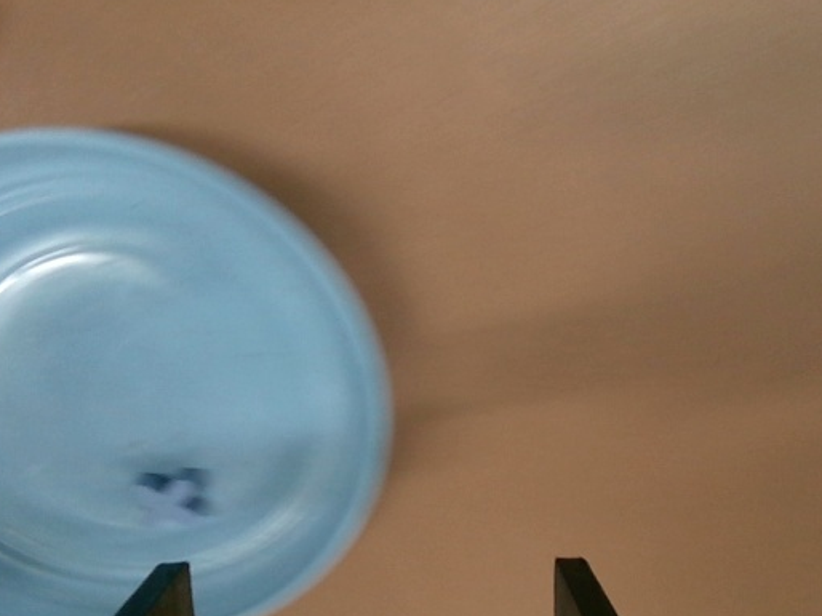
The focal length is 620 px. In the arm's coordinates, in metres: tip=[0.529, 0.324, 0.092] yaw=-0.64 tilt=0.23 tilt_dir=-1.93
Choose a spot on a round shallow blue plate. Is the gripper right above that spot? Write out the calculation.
Round shallow blue plate: pixel (143, 375)
Going straight down, the gripper lands at: (371, 444)
Offset right in the picture ≈ -0.086 m
Offset up in the picture ≈ 0.023 m
Picture right, in the arm's axes = (cos(yaw), sin(yaw)) = (cos(-0.64), sin(-0.64)) = (0.802, -0.597)
Picture up, in the arm's axes = (-sin(yaw), cos(yaw)) = (0.597, 0.802)
Move = offset right × picture right + offset up × picture up = -0.086 × (0.802, -0.597) + 0.023 × (0.597, 0.802) = (-0.055, 0.070) m
Target = tip + move = (0.529, 0.324) + (-0.055, 0.070) = (0.474, 0.394) m
Distance to move = √((-0.055)² + 0.070²) = 0.089 m
Lined up (within 0.02 m)? 0.089 ≥ 0.02, so no
